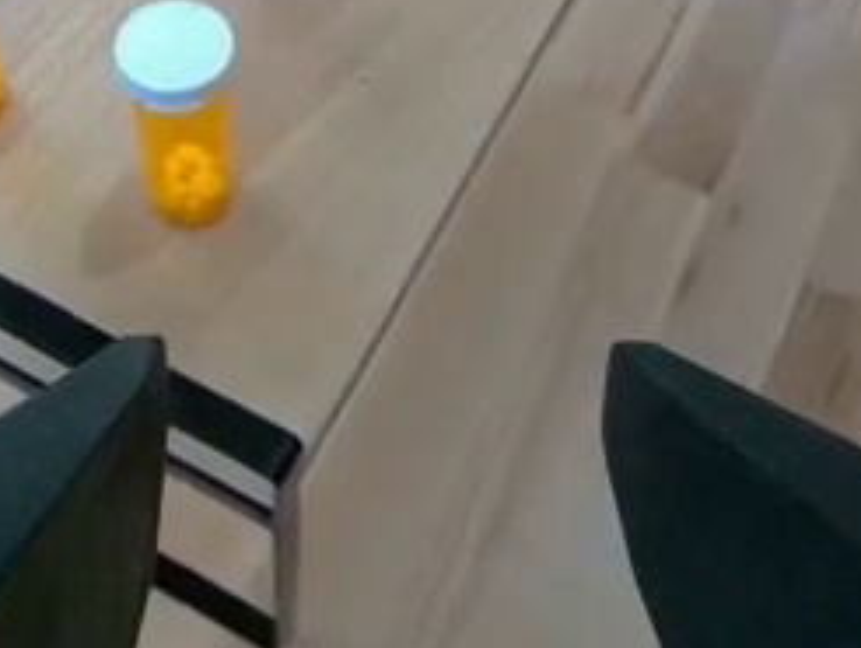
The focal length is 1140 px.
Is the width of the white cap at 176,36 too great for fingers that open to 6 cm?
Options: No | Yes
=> No
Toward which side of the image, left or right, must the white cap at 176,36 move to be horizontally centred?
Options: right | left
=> right
